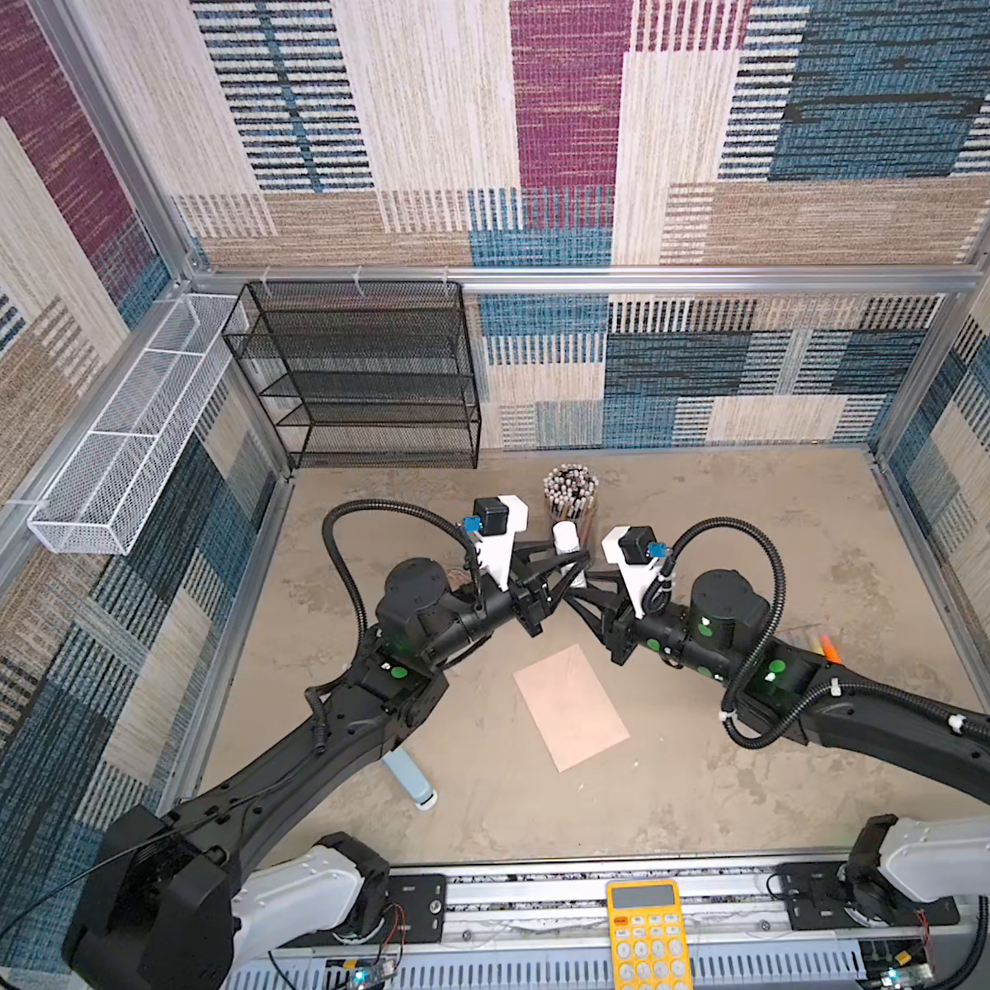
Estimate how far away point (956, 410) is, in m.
1.04
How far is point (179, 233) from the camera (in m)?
0.89
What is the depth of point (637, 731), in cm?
87.9
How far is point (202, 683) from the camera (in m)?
0.99
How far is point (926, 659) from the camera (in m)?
0.94
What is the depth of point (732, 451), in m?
1.25
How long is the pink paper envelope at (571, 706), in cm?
15.8
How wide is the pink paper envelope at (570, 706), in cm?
10.9
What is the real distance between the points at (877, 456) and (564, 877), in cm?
97.0
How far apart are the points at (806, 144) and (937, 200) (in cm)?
22.5
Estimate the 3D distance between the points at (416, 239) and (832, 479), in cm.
84.1
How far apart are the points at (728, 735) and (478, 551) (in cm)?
29.7
